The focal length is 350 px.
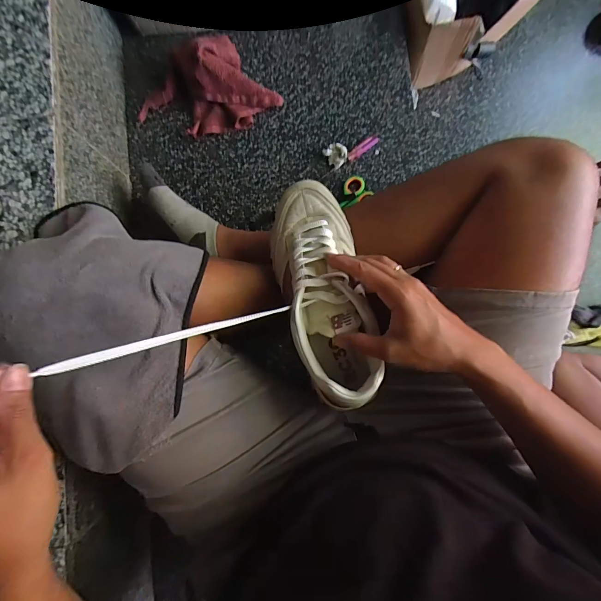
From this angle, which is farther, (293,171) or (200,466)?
(293,171)

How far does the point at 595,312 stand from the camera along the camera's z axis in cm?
69.0

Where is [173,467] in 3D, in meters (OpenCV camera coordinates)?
(-0.131, 0.172, 0.360)

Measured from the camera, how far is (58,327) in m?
0.31

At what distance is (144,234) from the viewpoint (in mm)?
597

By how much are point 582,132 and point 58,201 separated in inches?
39.02

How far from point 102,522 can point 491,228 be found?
595 mm

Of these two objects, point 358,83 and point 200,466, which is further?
point 358,83

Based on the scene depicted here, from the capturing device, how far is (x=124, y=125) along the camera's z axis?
1.967ft

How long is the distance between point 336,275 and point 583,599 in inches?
11.82

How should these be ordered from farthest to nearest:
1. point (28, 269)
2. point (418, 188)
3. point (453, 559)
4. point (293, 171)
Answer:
point (293, 171) > point (418, 188) > point (28, 269) > point (453, 559)

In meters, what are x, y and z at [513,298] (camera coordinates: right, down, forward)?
(0.230, -0.002, 0.378)

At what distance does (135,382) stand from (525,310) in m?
0.41

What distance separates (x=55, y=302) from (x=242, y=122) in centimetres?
43.2

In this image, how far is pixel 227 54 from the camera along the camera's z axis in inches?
22.35

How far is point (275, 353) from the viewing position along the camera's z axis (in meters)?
0.57

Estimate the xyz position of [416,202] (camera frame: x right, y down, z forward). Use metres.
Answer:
(0.145, -0.122, 0.438)

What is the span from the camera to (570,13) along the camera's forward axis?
2.574 ft

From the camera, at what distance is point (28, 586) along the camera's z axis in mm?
226

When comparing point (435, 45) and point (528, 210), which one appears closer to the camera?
point (528, 210)

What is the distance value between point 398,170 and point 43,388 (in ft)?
1.88

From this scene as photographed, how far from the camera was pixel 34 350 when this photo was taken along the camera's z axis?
12.14 inches

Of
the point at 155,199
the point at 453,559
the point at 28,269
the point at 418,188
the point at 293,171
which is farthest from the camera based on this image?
the point at 293,171
